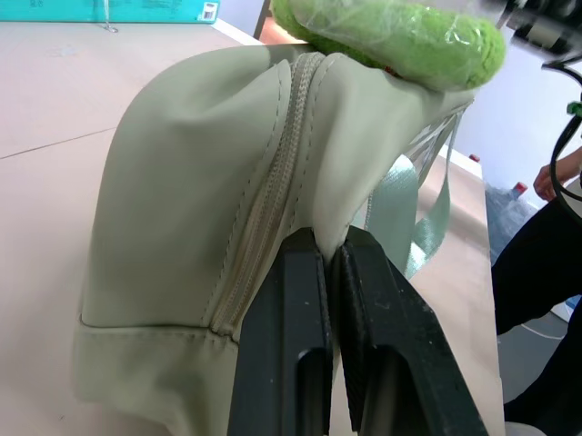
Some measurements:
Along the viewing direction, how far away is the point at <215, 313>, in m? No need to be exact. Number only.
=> 0.11
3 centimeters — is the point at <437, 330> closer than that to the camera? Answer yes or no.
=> No
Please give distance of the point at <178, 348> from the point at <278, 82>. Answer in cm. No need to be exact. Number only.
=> 8
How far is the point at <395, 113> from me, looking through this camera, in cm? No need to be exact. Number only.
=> 10
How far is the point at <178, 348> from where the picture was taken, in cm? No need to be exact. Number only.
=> 11
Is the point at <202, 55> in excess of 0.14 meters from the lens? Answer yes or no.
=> No
